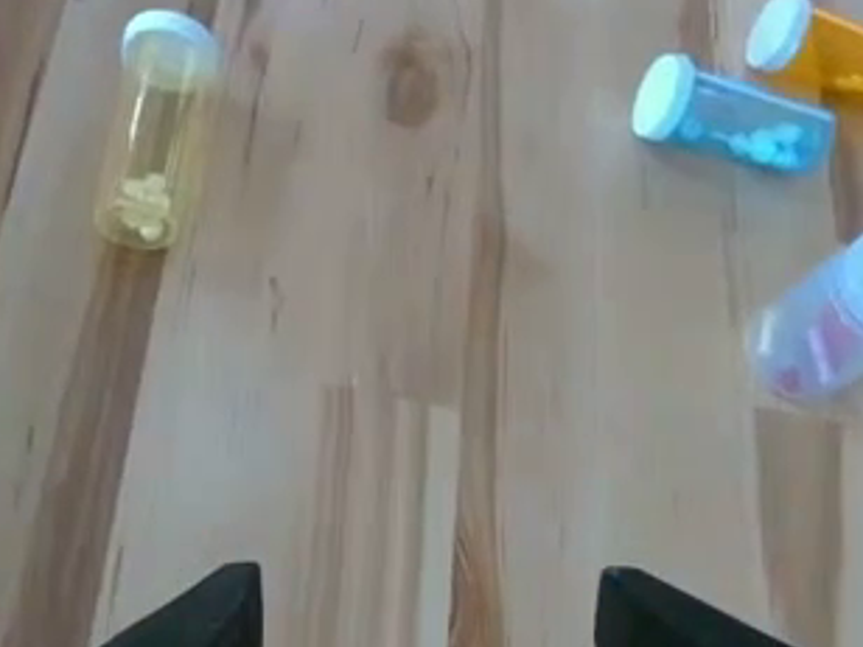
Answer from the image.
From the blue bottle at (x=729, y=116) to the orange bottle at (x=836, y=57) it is 6.2 centimeters.
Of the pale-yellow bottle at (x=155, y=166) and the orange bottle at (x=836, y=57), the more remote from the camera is the orange bottle.
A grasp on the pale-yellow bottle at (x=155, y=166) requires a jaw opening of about 2.5 centimeters.
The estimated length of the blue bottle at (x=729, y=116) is 6.8 centimeters.
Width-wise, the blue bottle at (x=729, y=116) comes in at 2.4 centimeters.
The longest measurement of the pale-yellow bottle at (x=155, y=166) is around 6.6 centimeters.
